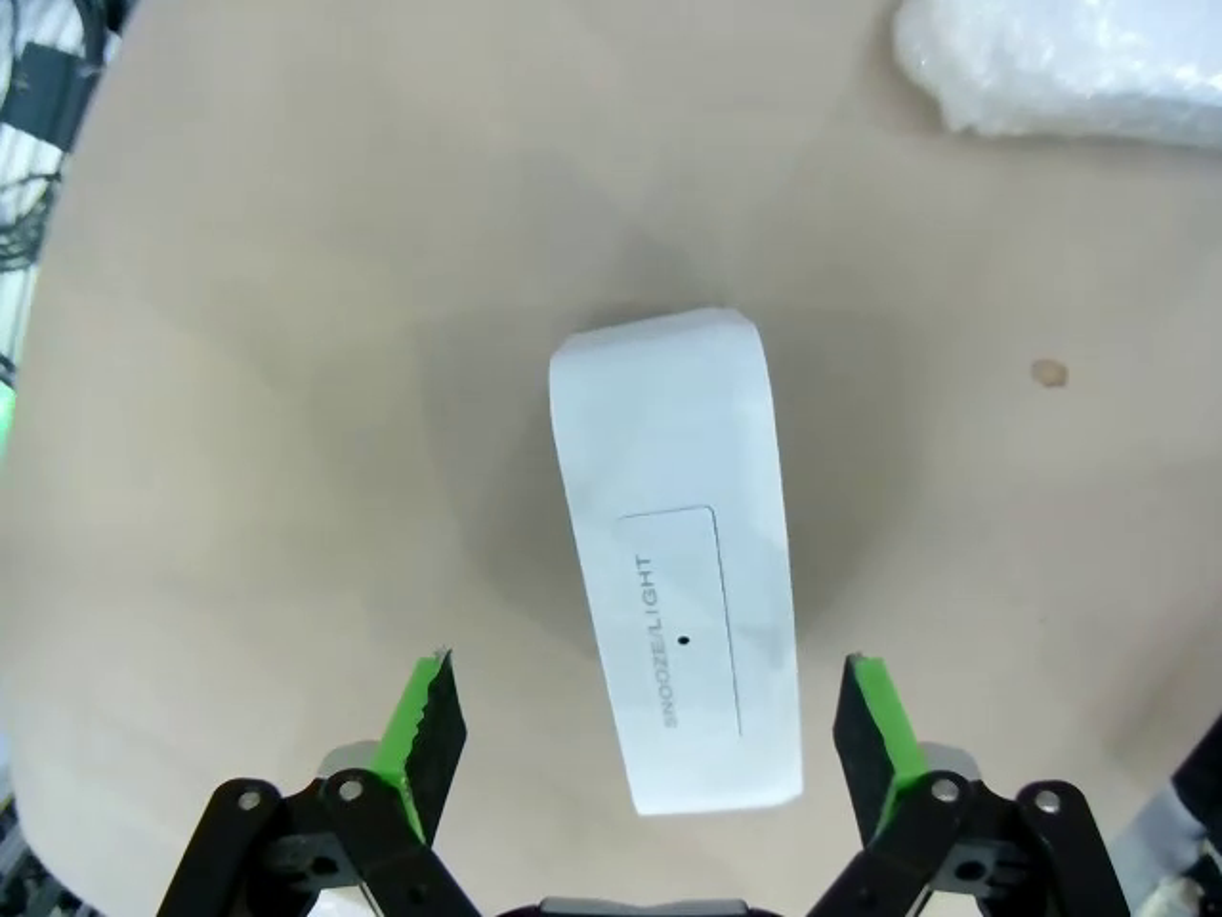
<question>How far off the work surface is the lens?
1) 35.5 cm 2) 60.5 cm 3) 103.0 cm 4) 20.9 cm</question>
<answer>4)</answer>
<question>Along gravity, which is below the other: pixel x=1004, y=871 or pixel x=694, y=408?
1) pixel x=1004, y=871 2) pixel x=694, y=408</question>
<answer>2)</answer>
